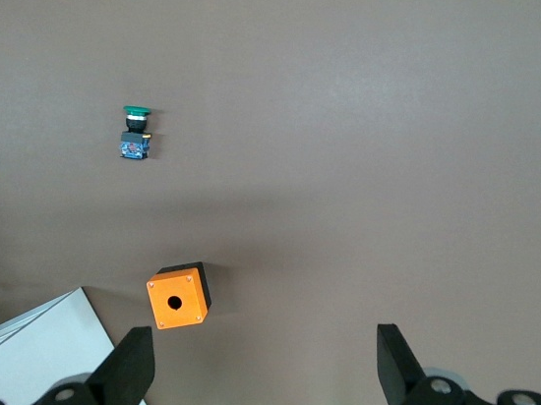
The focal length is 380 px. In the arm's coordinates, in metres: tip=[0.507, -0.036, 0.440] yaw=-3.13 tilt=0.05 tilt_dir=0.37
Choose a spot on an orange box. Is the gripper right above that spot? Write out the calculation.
Orange box: pixel (177, 289)
Going straight down, the gripper lands at: (294, 192)
Gap right in the picture ≈ -0.176 m
Gap up in the picture ≈ -0.138 m
Picture right, in the arm's axes = (cos(yaw), sin(yaw)) = (cos(-3.13), sin(-3.13)) = (-1.000, -0.012)
Picture up, in the arm's axes = (-sin(yaw), cos(yaw)) = (0.012, -1.000)
Move = gap right × picture right + gap up × picture up = -0.176 × (-1.000, -0.012) + (-0.138) × (0.012, -1.000) = (0.174, 0.140) m
New position = tip + move = (0.507, -0.036) + (0.174, 0.140) = (0.681, 0.104) m
Length of the move = √(0.174² + 0.140²) = 0.223 m
Lined up (within 0.02 m)? 0.223 ≥ 0.02, so no
